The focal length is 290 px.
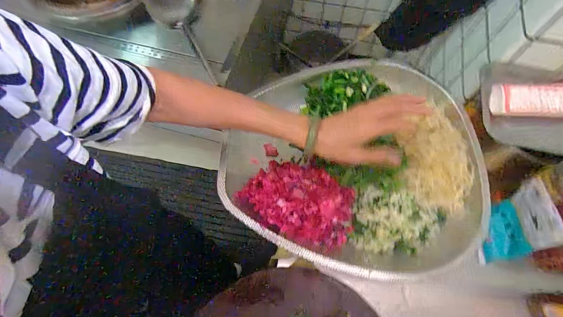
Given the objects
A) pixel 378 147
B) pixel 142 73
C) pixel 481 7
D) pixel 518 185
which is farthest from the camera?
pixel 481 7

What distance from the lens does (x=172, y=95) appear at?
39.9 cm

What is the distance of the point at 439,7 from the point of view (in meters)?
0.78

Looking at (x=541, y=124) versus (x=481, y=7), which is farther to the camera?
(x=481, y=7)

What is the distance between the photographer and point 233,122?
16.62 inches

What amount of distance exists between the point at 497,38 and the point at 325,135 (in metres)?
0.61

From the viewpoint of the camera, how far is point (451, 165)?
467 mm

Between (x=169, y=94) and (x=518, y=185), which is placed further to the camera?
(x=518, y=185)

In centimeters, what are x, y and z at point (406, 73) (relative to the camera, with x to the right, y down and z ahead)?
(24.6, -16.6, 56.6)

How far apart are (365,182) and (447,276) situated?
0.59 m

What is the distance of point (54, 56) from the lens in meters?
0.24

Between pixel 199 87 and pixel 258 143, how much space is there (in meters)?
0.17

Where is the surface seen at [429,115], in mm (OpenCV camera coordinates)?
(197, -58, 385)

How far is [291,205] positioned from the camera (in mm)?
450

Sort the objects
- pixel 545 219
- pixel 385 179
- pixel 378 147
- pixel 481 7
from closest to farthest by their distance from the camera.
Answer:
1. pixel 378 147
2. pixel 385 179
3. pixel 545 219
4. pixel 481 7

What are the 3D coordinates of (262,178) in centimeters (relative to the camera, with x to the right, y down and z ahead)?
(-3.3, 3.4, 49.9)

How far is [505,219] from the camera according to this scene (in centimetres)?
57.4

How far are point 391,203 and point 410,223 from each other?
49 mm

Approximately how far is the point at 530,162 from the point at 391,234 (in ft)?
1.11

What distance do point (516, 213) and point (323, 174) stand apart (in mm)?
402

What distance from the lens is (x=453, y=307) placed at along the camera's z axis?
0.81m

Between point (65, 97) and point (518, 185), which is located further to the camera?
point (518, 185)

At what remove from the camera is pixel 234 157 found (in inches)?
21.05
